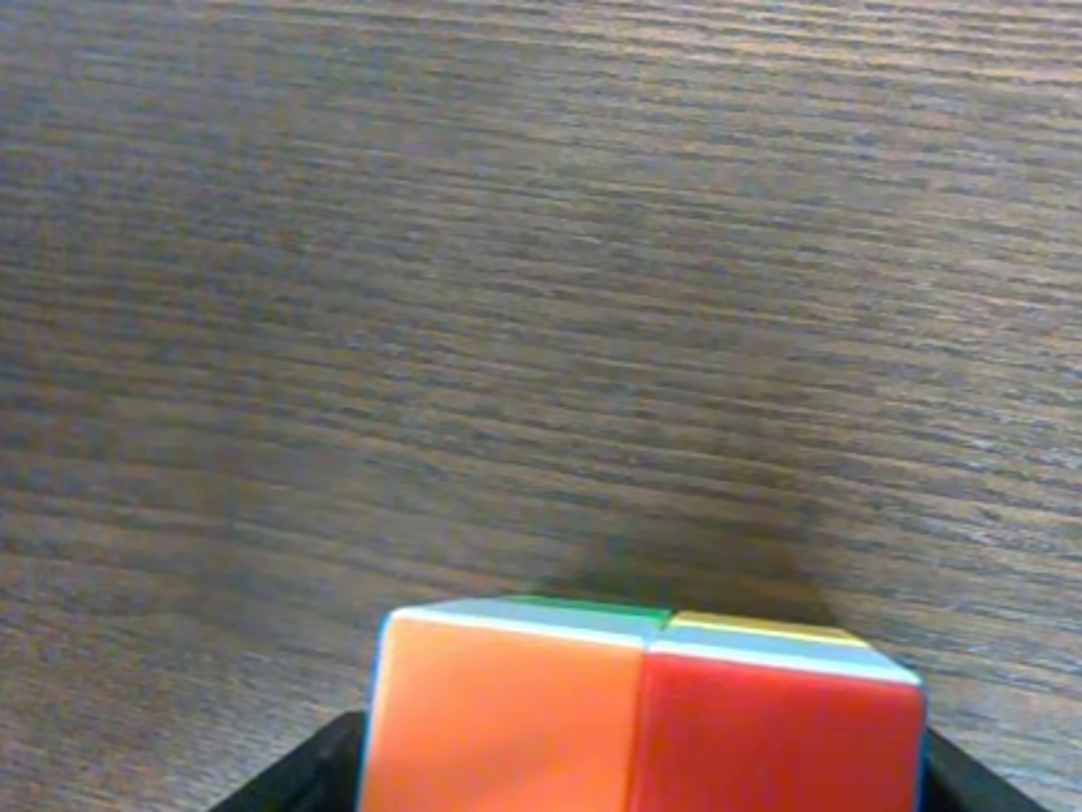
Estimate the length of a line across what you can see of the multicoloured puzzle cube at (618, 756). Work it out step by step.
Physical size ~ 4.8 cm
Endpoints: (365, 756), (917, 756)
Apparent size = 917 - 365 = 552 px
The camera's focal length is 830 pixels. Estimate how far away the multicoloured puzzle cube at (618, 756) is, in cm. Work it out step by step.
Depth = focal length * physical size / apparent size = 830 * 4.8 / 552 = 7.2 cm
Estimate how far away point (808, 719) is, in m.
0.07
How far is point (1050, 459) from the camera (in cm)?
12.1
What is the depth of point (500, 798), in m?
0.07
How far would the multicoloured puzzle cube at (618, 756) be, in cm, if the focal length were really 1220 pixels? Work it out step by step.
Depth = focal length * physical size / apparent size = 1220 * 4.8 / 552 = 10.6 cm
